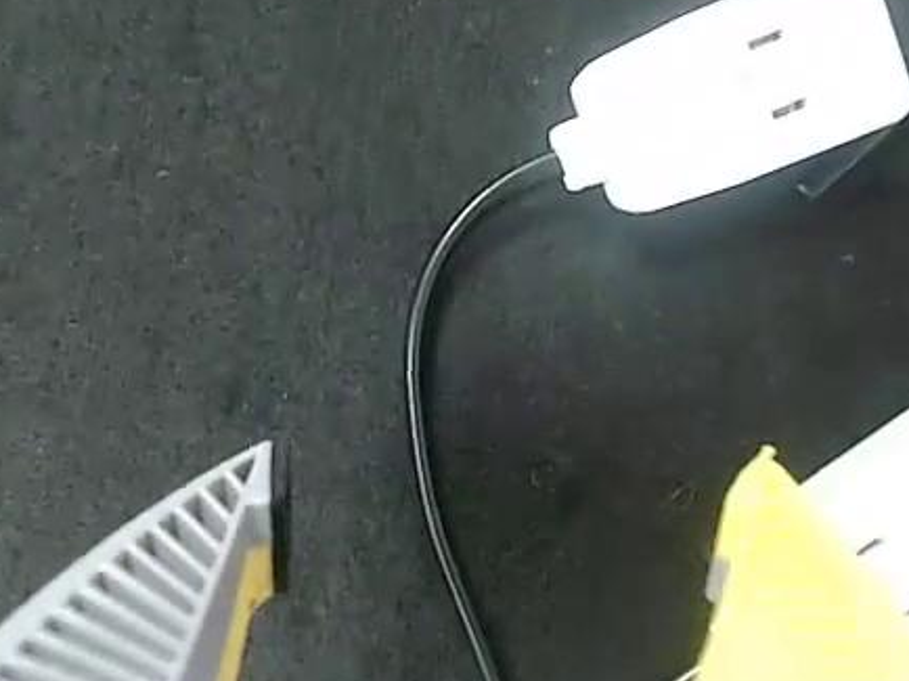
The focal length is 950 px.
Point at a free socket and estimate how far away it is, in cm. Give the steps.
Location: (742, 76)
Opposite edges: (692, 12), (760, 176)
Apparent span = sqrt((760 - 692)^2 + (176 - 12)^2) = 178 px
Real span: about 2.9 cm
Depth = focal length * real span / apparent span = 950 * 2.9 / 178 = 15.5 cm
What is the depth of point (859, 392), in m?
0.171
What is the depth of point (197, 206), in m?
0.177
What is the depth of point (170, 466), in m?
0.170
